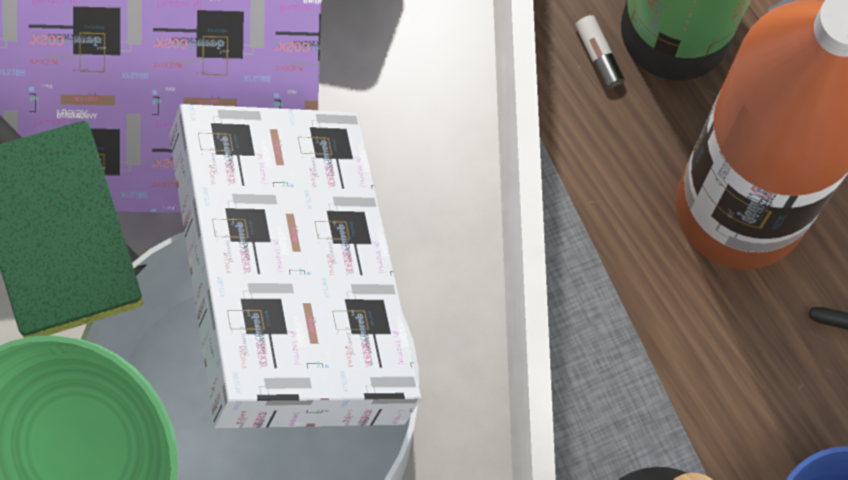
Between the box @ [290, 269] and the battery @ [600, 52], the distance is 31.8 centimeters.
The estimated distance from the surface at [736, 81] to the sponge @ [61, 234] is 38.8 centimeters.
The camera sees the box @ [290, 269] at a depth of 105.7 centimeters.
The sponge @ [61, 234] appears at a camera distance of 108.1 centimeters.
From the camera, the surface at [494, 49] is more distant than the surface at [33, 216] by 19.8 centimeters.
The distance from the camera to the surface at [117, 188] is 117.4 centimeters.
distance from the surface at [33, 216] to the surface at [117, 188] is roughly 10.1 centimeters
